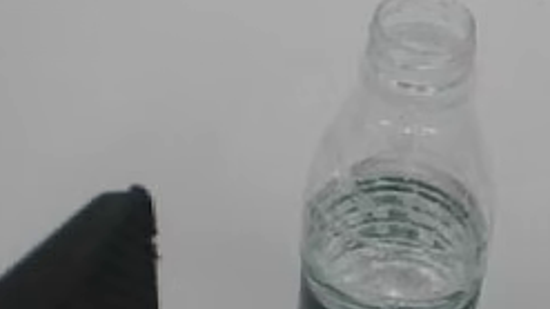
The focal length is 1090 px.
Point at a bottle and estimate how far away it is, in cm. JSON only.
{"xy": [397, 187], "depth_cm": 31.8}
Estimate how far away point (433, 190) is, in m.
0.321
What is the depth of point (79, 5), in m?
0.550
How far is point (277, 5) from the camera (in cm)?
57.2
